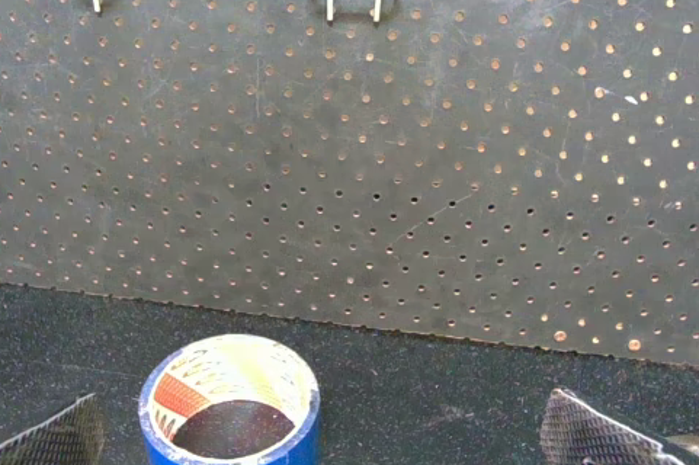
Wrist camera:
Q1. Does the TCP fall short of the tape roll at x=231, y=393 after 0.06 meters along its heading?
A1. Yes.

Q2. Does the TCP fall short of the pegboard at x=483, y=167 after 0.49 meters along its heading?
A2. No.

Q3. Left of the end effector or right of it, where's the pegboard at x=483, y=167? Tell me briefly.
A3. Right.

Q4. Is the tape roll at x=231, y=393 left or right of the gripper, and by how much? Tell me briefly.
A4. From here, 0.060 meters left.

